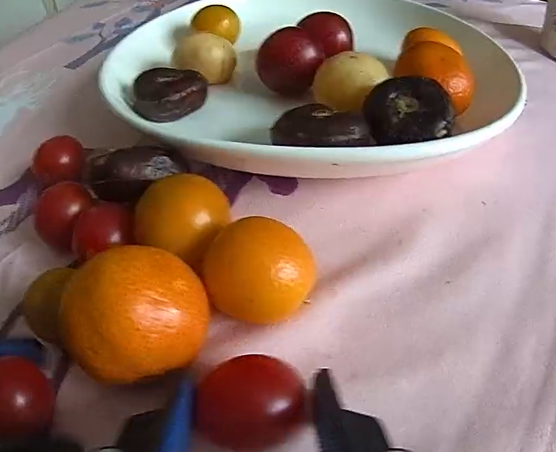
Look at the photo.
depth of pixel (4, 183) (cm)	22.0
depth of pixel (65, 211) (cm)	16.3
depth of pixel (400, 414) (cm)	11.8
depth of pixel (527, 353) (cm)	12.8
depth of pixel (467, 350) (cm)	13.2
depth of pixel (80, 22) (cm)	43.4
